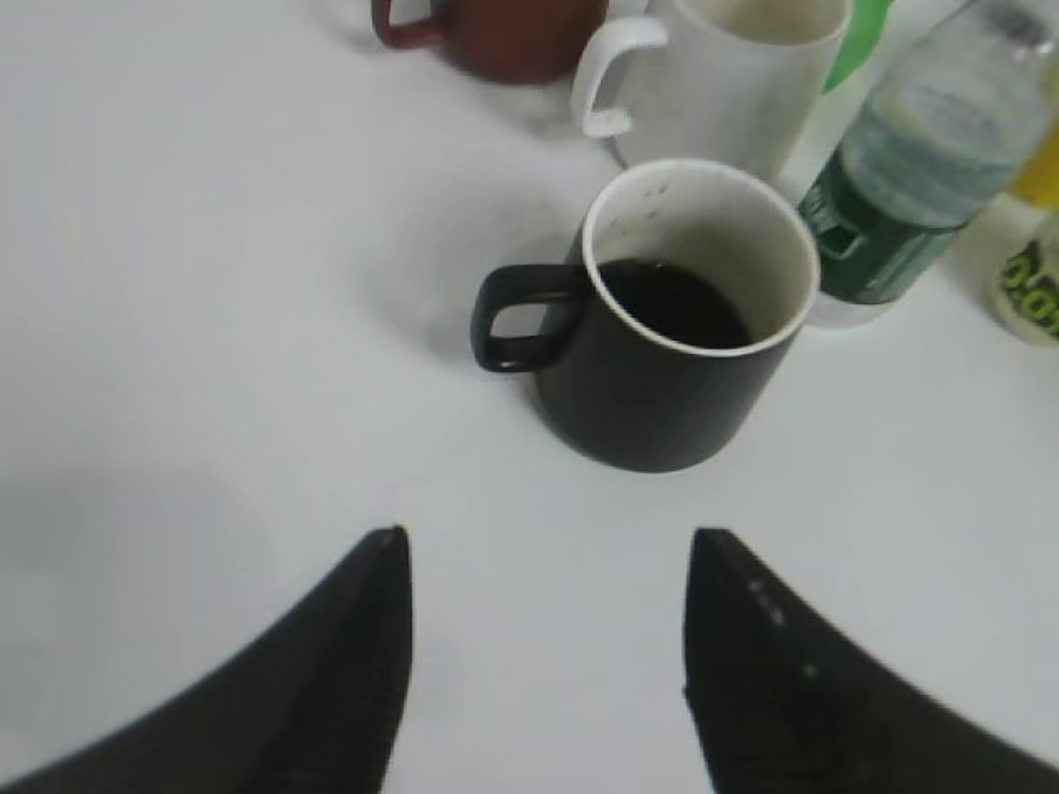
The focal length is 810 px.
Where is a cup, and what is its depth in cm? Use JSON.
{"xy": [652, 356], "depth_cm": 25.9}
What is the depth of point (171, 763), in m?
0.064
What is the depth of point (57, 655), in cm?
26.4
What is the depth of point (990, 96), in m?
0.267
